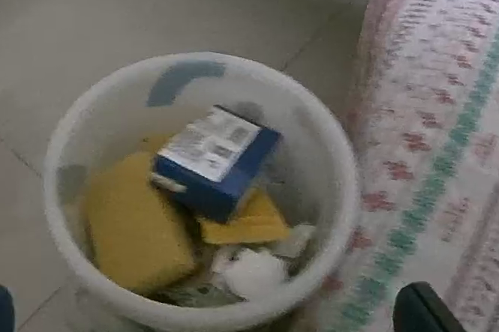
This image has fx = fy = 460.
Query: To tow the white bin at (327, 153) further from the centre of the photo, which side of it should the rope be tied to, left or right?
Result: right
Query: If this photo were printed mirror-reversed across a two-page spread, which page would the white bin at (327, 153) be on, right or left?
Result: left
